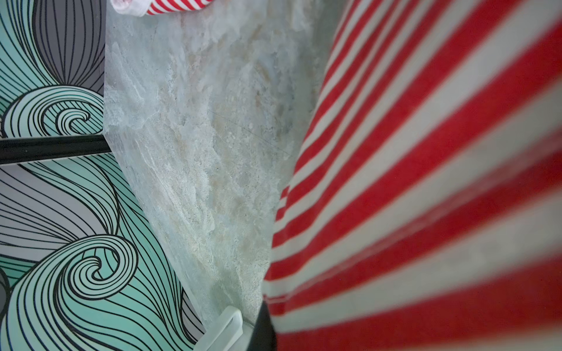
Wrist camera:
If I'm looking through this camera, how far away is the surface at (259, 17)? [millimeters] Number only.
148
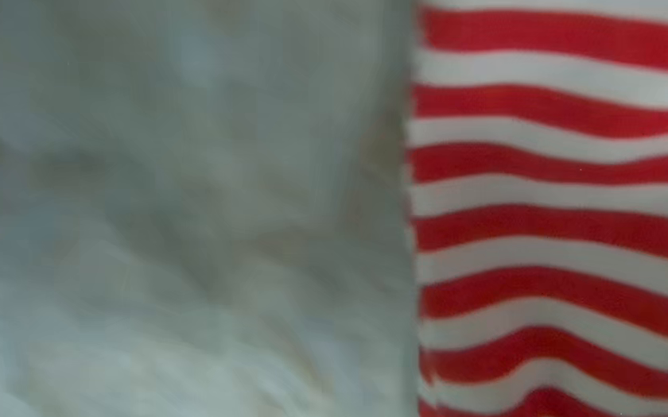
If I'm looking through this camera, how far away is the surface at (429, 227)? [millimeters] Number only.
87
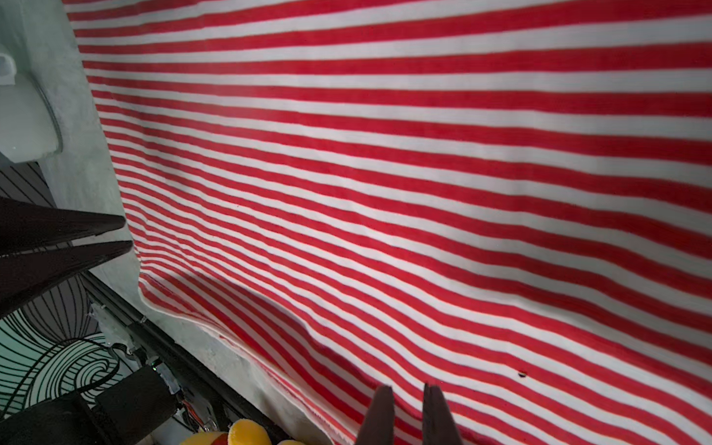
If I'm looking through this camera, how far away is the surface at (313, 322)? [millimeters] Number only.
195
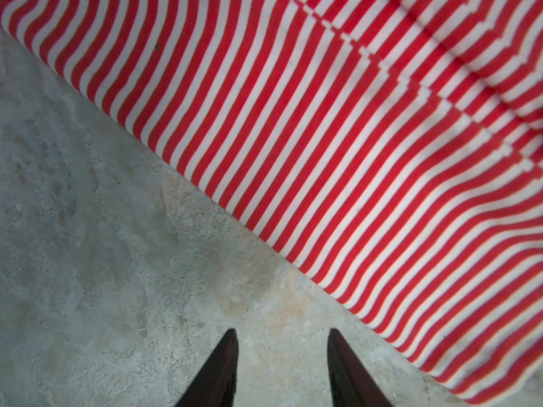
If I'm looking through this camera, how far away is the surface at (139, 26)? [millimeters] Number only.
119
